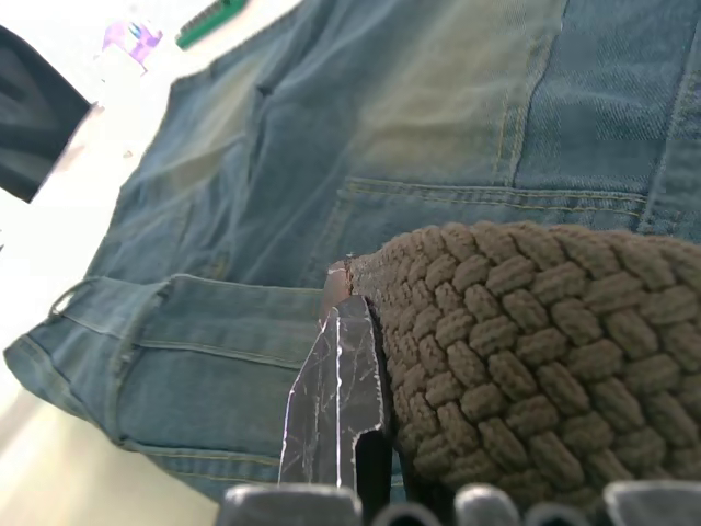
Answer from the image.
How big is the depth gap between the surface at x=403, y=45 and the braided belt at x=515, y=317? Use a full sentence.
Subtracting the depth of the braided belt at x=515, y=317 from that of the surface at x=403, y=45 gives 21.2cm.
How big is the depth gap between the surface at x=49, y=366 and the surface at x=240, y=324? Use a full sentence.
Subtracting the depth of the surface at x=240, y=324 from that of the surface at x=49, y=366 gives 9.9cm.
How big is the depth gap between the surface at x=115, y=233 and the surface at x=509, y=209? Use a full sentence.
Subtracting the depth of the surface at x=509, y=209 from that of the surface at x=115, y=233 gives 24.9cm.
